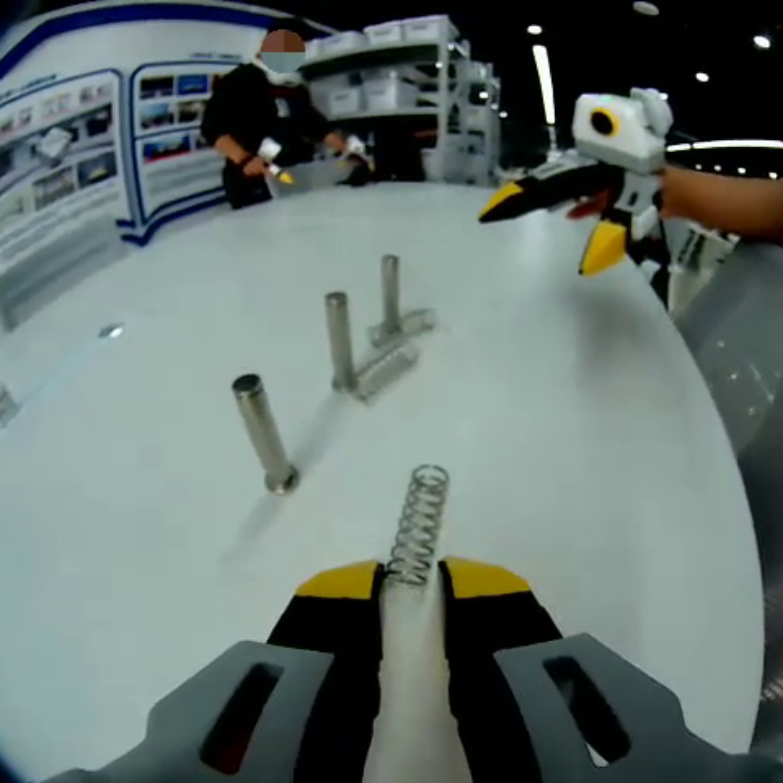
> Setting something down next to the spring at x=410, y=563 but not between the spring at x=410, y=563 and the metal pin at x=279, y=473, which side of the spring at x=410, y=563 should it go, right or left?
right
> If the robot exchanged the positions of the metal pin at x=279, y=473 and the spring at x=410, y=563, would the spring at x=410, y=563 appear on the left or right of the metal pin at x=279, y=473?
left
> Going from the top of the image toward the bottom, which do you get to later: the slim metal rod at x=338, y=317 or the spring at x=410, y=563?
the spring
